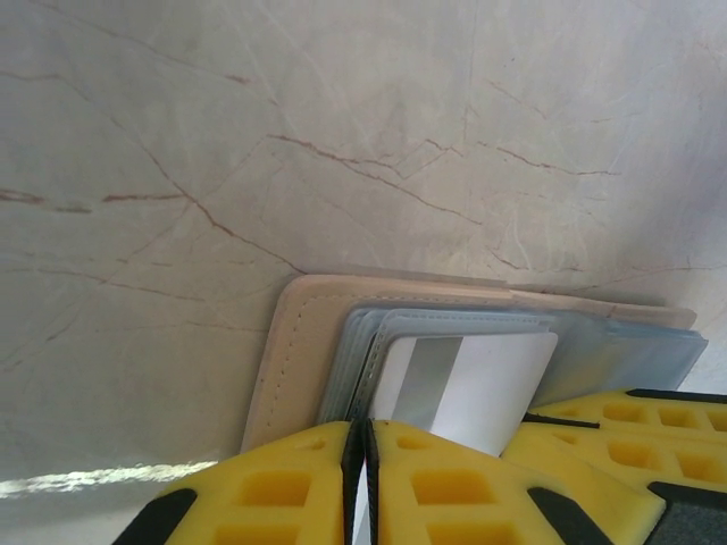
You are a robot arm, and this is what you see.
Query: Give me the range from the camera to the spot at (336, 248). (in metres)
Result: Roughly 0.079 metres from the viewpoint.
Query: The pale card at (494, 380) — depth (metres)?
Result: Roughly 0.107 metres.
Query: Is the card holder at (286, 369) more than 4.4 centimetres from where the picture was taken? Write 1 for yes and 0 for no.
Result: 1
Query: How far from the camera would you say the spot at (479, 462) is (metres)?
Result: About 0.070 metres from the camera.
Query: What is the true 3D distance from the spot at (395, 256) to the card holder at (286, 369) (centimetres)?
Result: I get 3.0 centimetres.
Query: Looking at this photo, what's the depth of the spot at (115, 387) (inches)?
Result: Depth: 2.8 inches.
